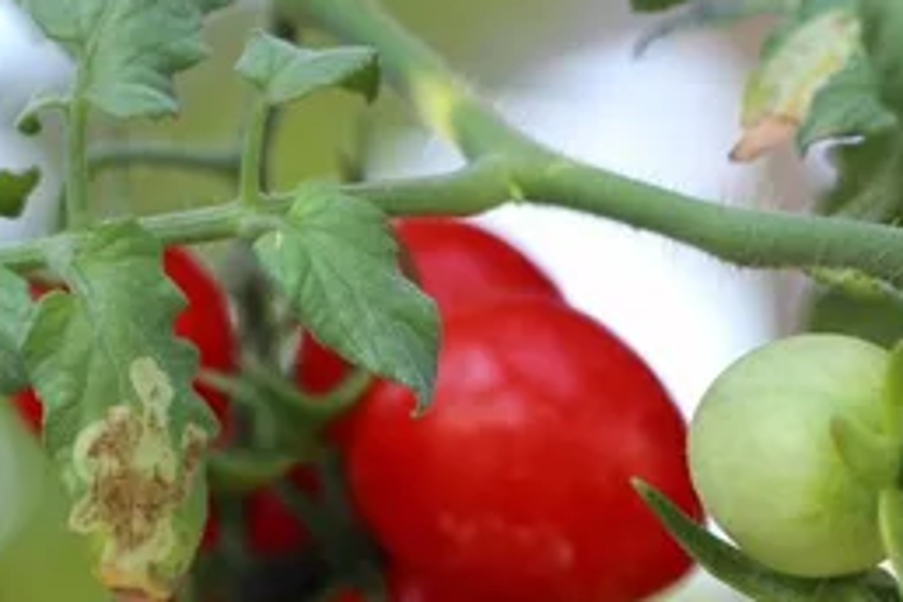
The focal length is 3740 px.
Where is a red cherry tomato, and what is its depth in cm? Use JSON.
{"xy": [526, 463], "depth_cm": 40.4}
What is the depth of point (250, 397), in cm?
42.0
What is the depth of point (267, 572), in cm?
45.2
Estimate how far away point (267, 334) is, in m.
0.446
